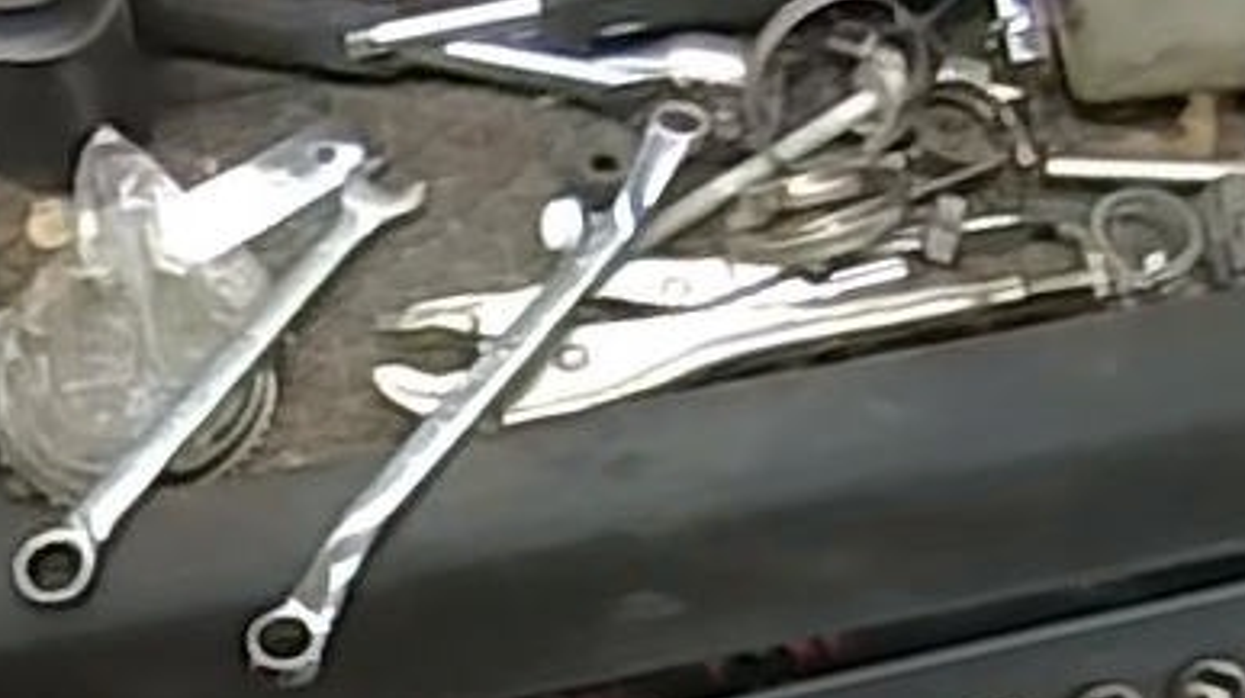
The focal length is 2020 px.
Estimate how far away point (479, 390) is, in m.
0.499
